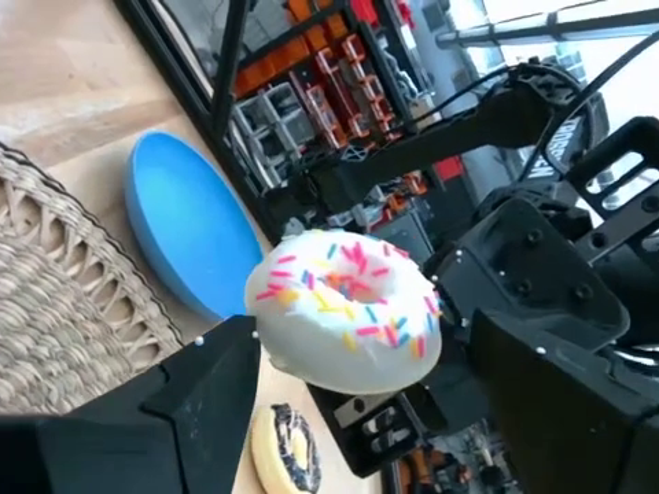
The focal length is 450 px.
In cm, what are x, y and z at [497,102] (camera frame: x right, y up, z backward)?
(18.0, 15.5, -48.1)

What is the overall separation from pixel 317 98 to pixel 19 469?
89.04 inches

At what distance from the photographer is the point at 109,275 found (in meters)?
0.293

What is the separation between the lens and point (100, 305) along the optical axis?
0.275 metres

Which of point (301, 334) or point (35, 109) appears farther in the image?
point (35, 109)

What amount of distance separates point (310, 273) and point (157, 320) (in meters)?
0.239

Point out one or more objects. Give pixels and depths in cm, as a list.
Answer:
- white donut [348,327]: 10.0 cm

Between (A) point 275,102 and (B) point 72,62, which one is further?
(A) point 275,102

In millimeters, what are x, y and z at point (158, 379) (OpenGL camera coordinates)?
(-26, -20, -68)

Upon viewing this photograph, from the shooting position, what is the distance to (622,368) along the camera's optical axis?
0.242 ft

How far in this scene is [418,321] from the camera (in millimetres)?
106

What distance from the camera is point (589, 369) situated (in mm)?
73

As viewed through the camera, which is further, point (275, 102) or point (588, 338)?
point (275, 102)

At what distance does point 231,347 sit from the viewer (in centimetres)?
8.1

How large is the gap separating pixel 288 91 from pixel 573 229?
2.173 meters

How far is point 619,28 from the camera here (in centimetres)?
276.5

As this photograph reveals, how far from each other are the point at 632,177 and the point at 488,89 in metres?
0.361

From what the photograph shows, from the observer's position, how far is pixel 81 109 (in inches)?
14.59
